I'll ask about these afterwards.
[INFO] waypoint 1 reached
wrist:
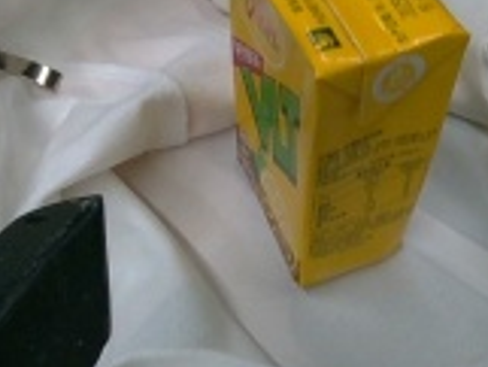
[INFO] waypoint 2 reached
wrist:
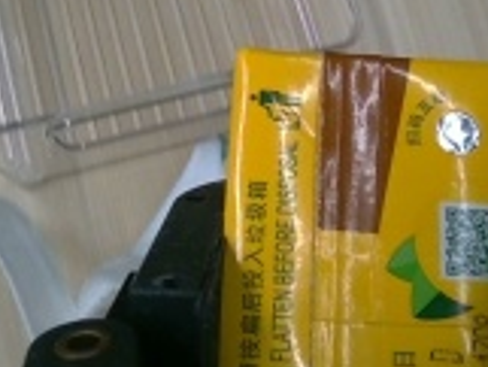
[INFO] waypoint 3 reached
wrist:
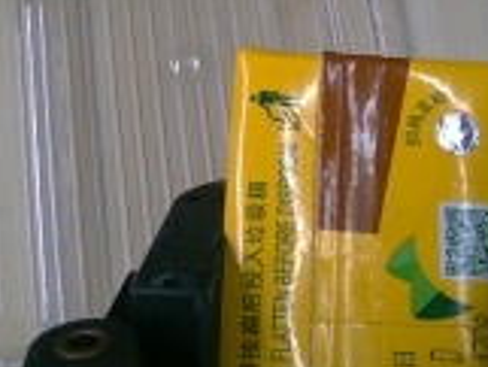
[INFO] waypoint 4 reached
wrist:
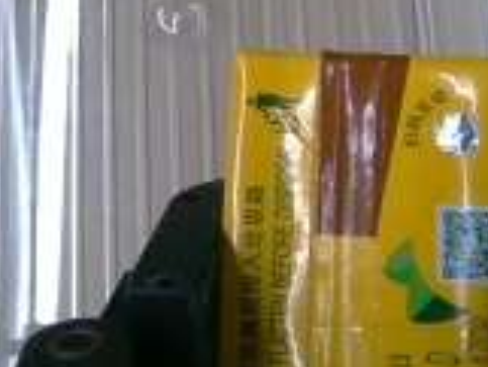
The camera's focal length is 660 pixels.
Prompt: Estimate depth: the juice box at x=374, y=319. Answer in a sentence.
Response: The juice box at x=374, y=319 appears at a camera distance of 7.8 centimeters.

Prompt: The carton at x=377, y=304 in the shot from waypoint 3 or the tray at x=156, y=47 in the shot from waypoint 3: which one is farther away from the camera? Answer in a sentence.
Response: Between the carton at x=377, y=304 in the shot from waypoint 3 and the tray at x=156, y=47 in the shot from waypoint 3, the object deeper in the scene is the tray.

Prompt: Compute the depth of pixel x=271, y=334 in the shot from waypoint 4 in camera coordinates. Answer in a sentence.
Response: Pixel x=271, y=334 in the shot from waypoint 4 lies at roughly 7.9 centimeters from the camera.

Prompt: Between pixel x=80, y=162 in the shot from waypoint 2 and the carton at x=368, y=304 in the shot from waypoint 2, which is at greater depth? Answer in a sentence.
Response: Of pixel x=80, y=162 in the shot from waypoint 2 and the carton at x=368, y=304 in the shot from waypoint 2, the one farther from the camera is pixel x=80, y=162 in the shot from waypoint 2.

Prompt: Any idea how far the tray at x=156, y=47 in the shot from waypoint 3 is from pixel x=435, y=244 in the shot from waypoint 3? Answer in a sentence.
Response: Going straight from the tray at x=156, y=47 in the shot from waypoint 3 to pixel x=435, y=244 in the shot from waypoint 3 covers 26.4 centimeters.

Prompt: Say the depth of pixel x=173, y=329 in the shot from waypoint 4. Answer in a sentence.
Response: Along the camera's viewing axis, pixel x=173, y=329 in the shot from waypoint 4 is 7.0 centimeters out.

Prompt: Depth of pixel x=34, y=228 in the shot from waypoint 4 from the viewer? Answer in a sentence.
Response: The distance from the camera to pixel x=34, y=228 in the shot from waypoint 4 is 20.5 centimeters.

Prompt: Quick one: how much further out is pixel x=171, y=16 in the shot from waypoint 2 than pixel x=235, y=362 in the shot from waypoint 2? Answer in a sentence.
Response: Taking pixel x=235, y=362 in the shot from waypoint 2 as the reference, pixel x=171, y=16 in the shot from waypoint 2 is farther away by 24.5 centimeters.

